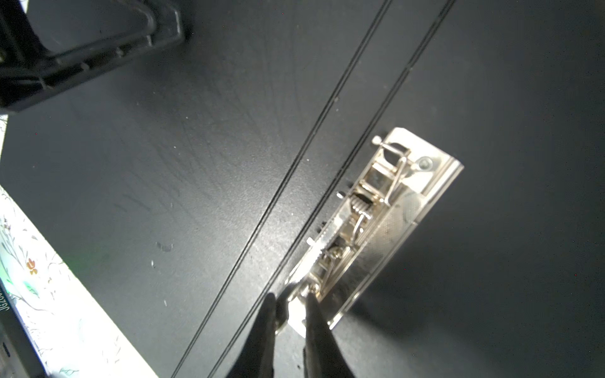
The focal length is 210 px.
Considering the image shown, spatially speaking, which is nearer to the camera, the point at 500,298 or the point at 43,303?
the point at 500,298

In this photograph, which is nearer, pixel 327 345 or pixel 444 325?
pixel 327 345

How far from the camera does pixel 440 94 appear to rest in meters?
0.080

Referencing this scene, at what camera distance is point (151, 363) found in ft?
0.487

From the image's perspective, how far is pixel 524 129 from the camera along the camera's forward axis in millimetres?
73

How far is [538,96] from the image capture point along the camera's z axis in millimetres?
71

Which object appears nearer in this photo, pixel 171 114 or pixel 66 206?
pixel 171 114

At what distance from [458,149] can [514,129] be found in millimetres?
17

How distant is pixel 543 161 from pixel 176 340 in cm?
20.1

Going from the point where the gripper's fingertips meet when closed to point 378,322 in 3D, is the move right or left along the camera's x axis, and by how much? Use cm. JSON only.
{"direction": "right", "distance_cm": 4.0}

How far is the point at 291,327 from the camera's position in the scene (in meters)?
0.109

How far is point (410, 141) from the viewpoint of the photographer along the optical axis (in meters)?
0.084

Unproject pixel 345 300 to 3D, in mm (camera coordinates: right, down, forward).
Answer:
(25, 50, 98)

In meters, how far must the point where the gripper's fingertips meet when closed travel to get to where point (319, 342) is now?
0.031

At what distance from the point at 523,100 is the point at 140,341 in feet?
0.791

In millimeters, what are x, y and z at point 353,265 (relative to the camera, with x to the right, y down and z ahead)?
(27, 34, 95)

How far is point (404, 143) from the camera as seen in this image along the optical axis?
85 millimetres

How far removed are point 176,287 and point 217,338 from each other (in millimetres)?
38

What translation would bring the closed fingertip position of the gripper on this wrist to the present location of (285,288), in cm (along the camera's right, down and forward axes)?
(-0.2, -0.2, 1.3)

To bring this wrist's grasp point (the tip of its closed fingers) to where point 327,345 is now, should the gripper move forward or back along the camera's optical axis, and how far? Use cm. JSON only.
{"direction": "back", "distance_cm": 3.0}

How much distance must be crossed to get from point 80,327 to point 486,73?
0.995ft

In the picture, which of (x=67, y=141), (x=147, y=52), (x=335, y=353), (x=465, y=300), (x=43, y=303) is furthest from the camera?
(x=43, y=303)

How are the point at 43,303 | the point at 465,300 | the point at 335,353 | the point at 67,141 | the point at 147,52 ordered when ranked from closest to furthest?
the point at 335,353 → the point at 465,300 → the point at 147,52 → the point at 67,141 → the point at 43,303

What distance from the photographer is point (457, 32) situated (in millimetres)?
77

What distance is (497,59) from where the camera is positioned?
0.243 feet

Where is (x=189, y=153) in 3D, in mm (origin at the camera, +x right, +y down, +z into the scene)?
(-59, -17, 122)

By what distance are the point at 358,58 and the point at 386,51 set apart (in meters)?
0.011
